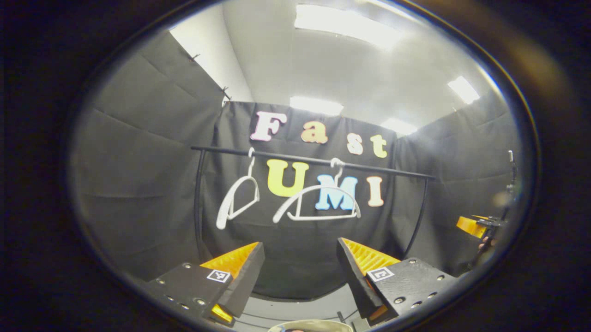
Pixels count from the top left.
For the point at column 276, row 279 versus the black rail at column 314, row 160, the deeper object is the point at column 276, row 279.
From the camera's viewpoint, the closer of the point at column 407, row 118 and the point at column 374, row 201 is the point at column 374, row 201.
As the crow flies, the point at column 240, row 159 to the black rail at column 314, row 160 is 0.753 m.
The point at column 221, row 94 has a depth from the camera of 1.210 m.
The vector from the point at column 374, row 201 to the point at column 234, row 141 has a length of 1.373 m.
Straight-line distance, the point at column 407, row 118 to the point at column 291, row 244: 3.467 m.
